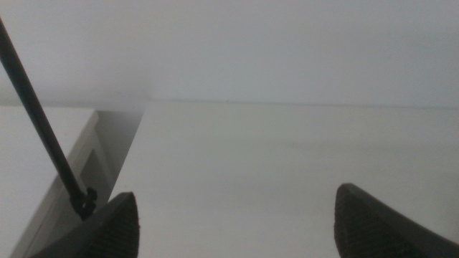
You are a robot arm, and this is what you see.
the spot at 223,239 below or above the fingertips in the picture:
below
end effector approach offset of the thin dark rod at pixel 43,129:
308 millimetres
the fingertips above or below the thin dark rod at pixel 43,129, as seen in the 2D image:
below
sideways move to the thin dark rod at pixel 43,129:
left by 251 millimetres
